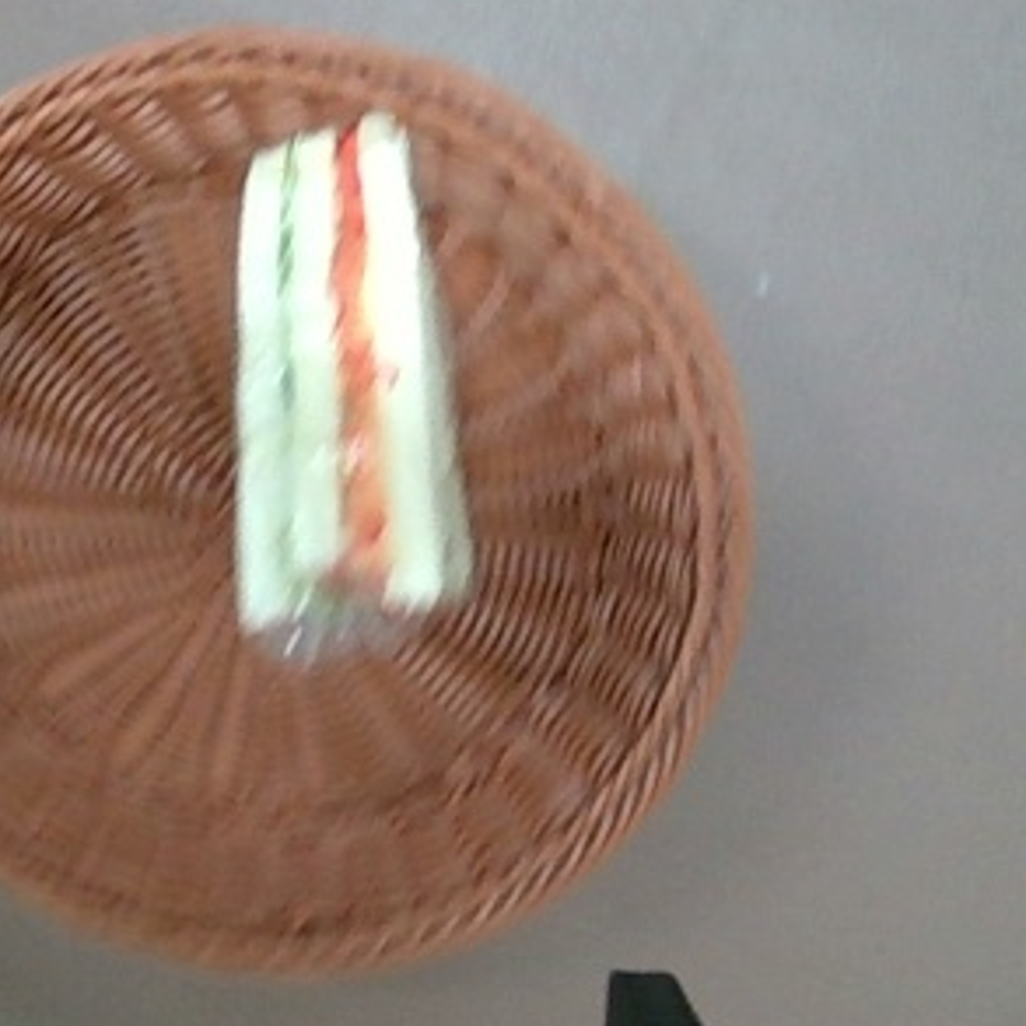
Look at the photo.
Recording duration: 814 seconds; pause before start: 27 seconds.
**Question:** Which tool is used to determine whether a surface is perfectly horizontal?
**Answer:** A spirit level

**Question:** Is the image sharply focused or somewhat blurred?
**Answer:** The image is somewhat blurred.

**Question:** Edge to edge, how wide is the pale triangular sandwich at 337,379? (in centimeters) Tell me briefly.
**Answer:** roughly 5.5 cm

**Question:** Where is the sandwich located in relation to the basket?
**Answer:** The sandwich is inside the basket.

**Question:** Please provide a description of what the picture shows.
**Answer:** The picture shows a round, brown woven object and a pale layered item with red and green fillings, seen from above against a grey surface.

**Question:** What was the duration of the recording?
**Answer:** The recording lasted 814 seconds.

